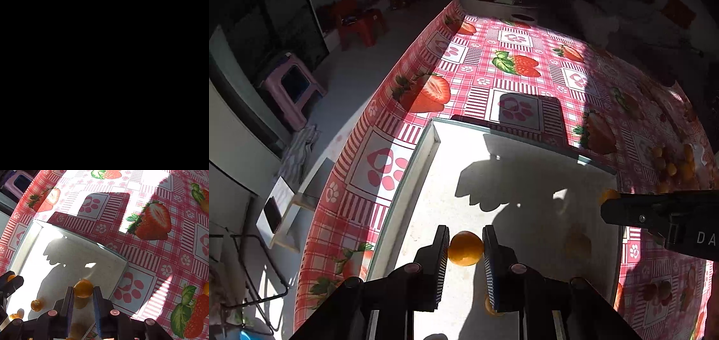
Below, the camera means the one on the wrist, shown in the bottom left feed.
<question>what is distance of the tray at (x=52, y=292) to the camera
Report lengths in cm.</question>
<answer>About 18.5cm.</answer>
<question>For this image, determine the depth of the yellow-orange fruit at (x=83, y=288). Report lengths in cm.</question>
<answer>It's roughly 11.6cm from the lens.</answer>
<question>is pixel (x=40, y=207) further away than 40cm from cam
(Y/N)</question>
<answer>N</answer>
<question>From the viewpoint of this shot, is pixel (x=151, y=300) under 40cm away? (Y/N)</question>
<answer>Y</answer>
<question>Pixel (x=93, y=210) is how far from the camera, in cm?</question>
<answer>Pixel (x=93, y=210) sits about 21.6cm away.</answer>
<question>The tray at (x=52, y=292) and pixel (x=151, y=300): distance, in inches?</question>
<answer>Approximately 6.5in.</answer>
